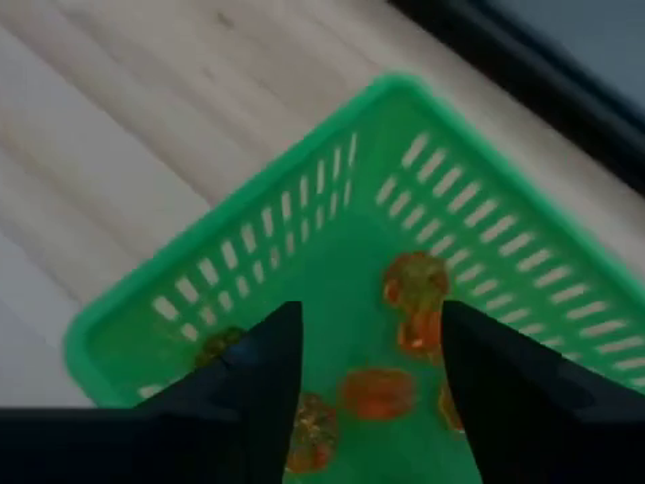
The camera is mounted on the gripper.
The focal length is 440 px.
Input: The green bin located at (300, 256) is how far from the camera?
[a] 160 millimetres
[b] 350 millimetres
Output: [a] 160 millimetres
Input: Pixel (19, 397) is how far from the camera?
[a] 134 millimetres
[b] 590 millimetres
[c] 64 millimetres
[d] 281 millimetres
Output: [a] 134 millimetres
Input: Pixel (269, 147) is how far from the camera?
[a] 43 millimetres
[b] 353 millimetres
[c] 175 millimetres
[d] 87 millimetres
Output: [c] 175 millimetres
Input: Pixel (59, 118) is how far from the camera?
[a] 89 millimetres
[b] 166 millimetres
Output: [b] 166 millimetres
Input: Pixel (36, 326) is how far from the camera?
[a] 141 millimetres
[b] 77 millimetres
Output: [a] 141 millimetres
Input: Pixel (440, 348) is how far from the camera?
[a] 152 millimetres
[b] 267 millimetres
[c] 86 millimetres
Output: [a] 152 millimetres
